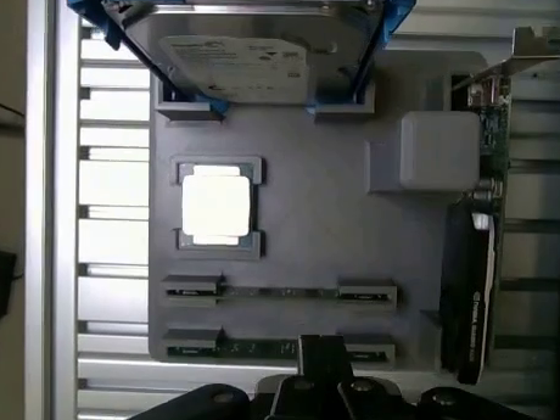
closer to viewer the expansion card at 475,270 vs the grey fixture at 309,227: The expansion card
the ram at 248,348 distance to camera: 31 cm
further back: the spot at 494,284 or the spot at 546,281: The spot at 546,281
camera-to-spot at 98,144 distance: 32 cm
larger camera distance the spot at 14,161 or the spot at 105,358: The spot at 14,161
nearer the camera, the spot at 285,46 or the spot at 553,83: The spot at 285,46
